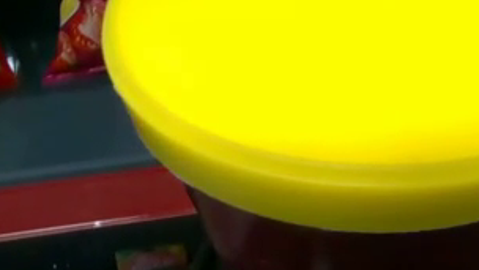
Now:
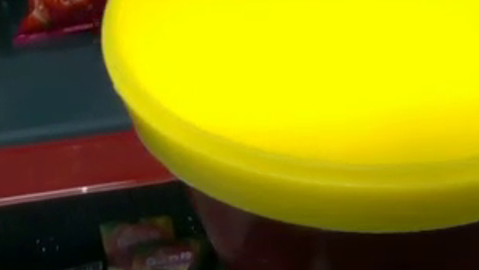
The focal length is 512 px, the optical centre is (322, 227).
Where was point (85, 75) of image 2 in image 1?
[109, 113]
